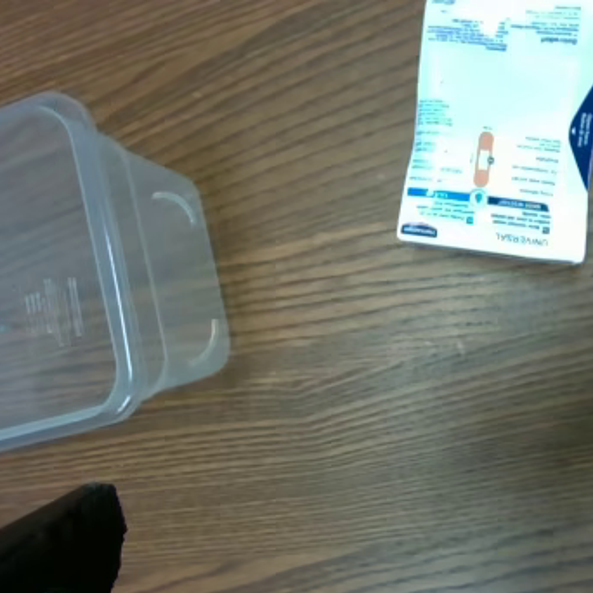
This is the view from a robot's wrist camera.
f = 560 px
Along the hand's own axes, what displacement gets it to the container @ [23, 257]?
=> left 221 millimetres, down 42 millimetres, forward 251 millimetres
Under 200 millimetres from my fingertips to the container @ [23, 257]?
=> no
